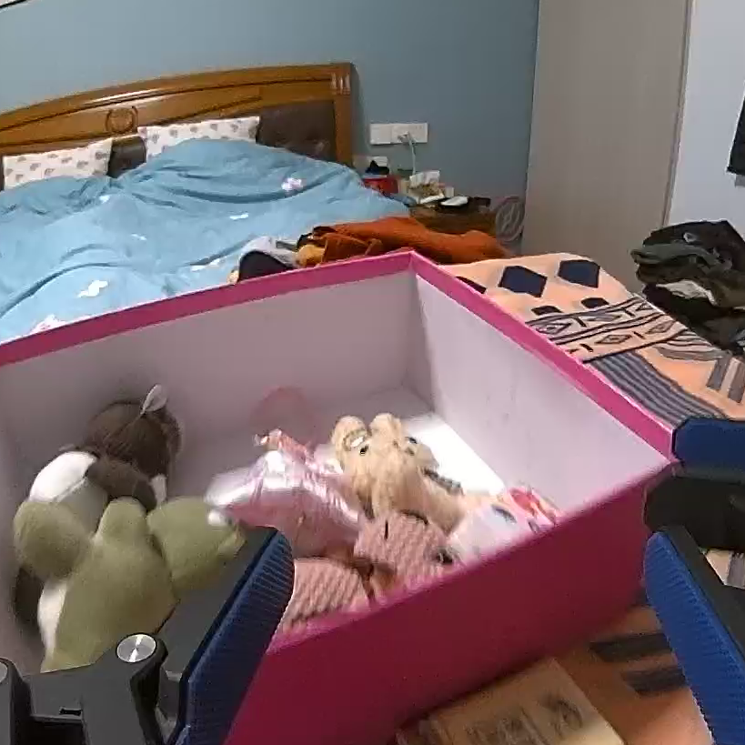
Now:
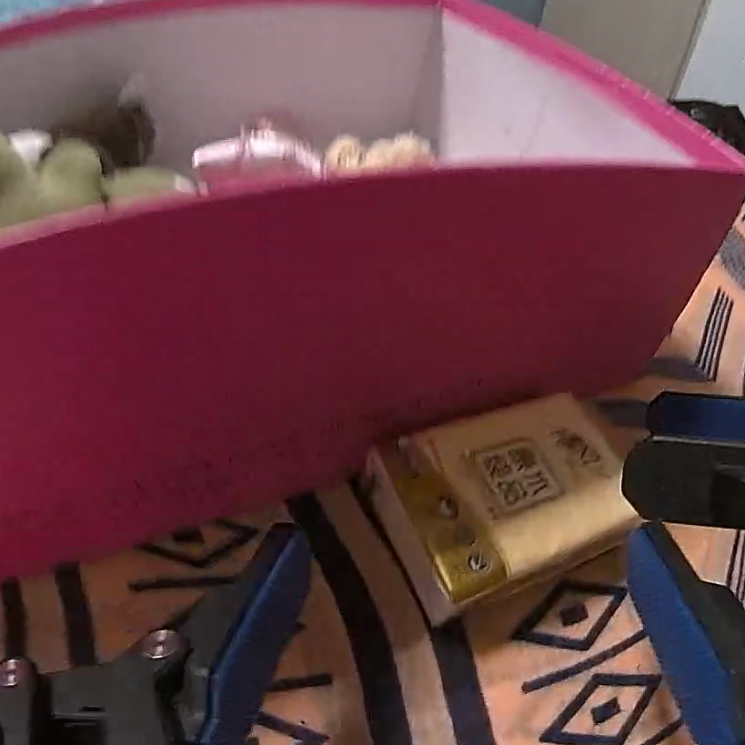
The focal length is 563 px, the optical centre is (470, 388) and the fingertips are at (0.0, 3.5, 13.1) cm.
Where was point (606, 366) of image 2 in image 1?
[589, 624]
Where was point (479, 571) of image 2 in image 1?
out of view
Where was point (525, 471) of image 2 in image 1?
[518, 738]
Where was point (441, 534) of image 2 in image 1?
out of view
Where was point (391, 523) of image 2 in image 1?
out of view
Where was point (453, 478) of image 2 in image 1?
out of view
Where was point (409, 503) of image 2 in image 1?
out of view
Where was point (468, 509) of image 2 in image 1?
out of view
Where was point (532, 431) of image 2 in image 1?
[523, 702]
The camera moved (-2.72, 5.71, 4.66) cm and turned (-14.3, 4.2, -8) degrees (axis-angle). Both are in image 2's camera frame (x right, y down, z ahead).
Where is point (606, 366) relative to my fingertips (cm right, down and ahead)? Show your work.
In image 1: (589, 624)
Lens distortion: too large to triangulate
Depth ~ 20.6 cm
Right of the camera = (x - centre x) * depth / focal length = (606 - 470) * 20.6 / 563 = 5.0 cm
Down from the camera = (y - centre y) * depth / focal length = (366 - 388) * 20.6 / 563 = -0.8 cm
From the fingertips = (right, down, depth) - fingertips = (5.0, -0.8, 20.6) - (0.0, 3.5, 13.1) = (5.0, -4.3, 7.5) cm
Between the fingers? no
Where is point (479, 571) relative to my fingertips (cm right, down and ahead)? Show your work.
In image 1: out of view, so can't triangulate
Depth ~ 13.5 cm
Right of the camera ~ 0.2 cm
Down from the camera ~ 4.6 cm
From the fingertips = (right, down, depth) - fingertips = (0.2, 4.6, 13.5) - (0.0, 3.5, 13.1) = (0.2, 1.1, 0.4) cm
Between the fingers? maybe
